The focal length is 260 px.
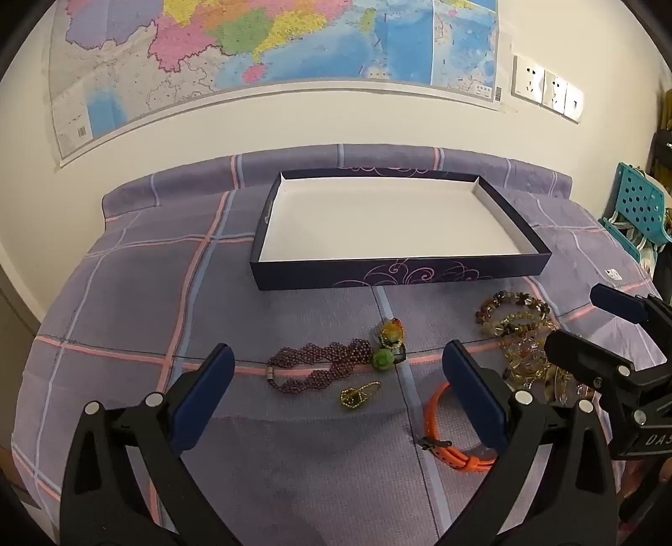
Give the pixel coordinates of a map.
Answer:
(272, 51)

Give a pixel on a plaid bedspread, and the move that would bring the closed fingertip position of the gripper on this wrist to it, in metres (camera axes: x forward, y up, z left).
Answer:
(125, 294), offset (0.068, 0.011, 0.218)

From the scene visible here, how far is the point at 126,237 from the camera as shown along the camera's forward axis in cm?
27.0

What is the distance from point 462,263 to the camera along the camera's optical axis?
0.202 meters

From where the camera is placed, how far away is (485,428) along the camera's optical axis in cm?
6.2

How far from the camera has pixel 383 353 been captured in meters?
0.160

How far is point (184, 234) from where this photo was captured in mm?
270

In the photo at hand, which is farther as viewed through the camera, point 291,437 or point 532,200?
point 532,200

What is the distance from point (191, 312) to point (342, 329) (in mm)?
127

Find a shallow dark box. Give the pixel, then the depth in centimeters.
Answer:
(399, 277), 21.1 centimeters

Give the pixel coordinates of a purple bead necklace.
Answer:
[318,363]

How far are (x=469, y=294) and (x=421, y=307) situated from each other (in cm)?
5.1

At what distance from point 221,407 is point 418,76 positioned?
1.567 feet

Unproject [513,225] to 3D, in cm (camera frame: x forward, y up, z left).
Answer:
(26.7, 5.7, -22.1)

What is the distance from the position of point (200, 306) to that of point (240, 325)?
45mm

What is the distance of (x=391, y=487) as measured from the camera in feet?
0.339

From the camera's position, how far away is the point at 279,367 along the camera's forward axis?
0.531ft

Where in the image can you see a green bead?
(382, 359)

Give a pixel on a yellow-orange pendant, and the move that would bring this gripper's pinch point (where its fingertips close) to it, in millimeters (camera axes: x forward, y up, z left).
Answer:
[391,330], offset (42, -6, -37)

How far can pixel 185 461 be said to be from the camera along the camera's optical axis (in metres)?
0.105

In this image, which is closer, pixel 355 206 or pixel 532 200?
pixel 355 206

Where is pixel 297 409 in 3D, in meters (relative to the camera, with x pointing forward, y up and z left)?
(0.140, -0.084, 0.025)

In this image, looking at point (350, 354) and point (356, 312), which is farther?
point (356, 312)
